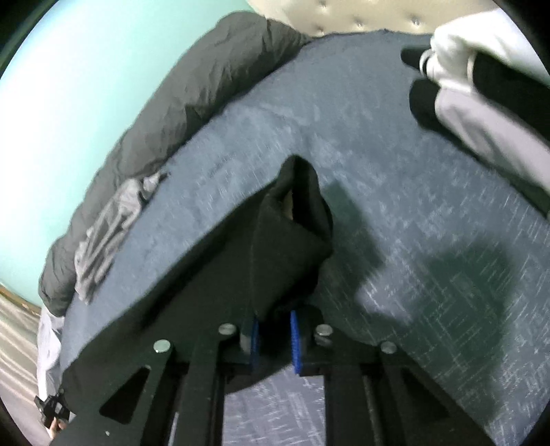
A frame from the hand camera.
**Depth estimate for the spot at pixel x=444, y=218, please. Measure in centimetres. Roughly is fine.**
Approximately 12 centimetres.

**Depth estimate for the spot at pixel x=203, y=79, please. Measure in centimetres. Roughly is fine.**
Approximately 48 centimetres.

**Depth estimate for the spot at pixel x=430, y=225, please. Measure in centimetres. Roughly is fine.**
Approximately 12 centimetres.

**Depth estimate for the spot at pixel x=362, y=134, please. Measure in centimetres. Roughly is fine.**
Approximately 20 centimetres.

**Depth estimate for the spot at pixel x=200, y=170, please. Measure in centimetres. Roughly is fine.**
Approximately 41 centimetres.

